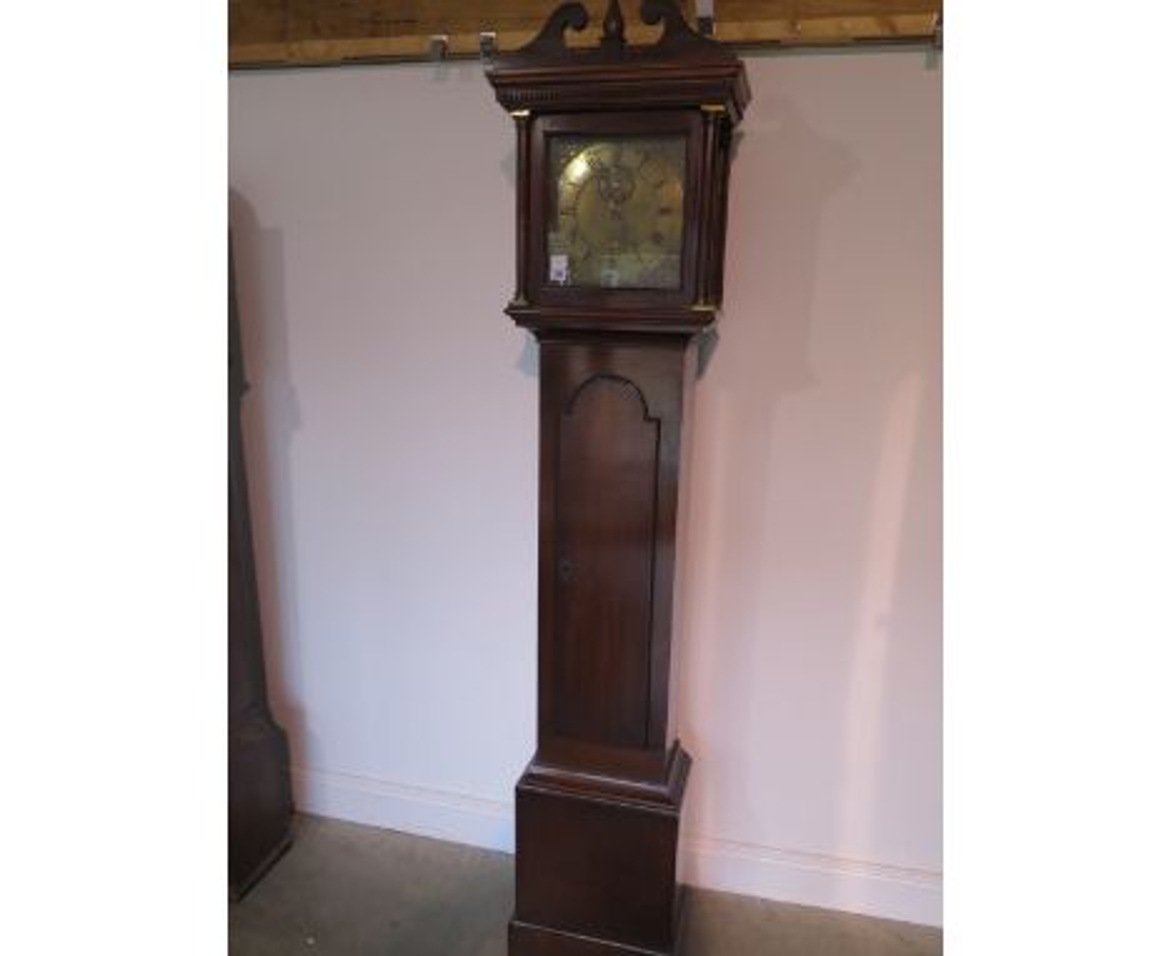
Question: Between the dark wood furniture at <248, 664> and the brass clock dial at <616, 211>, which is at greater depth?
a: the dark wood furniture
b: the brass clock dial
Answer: a

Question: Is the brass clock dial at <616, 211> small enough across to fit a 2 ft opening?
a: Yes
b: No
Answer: a

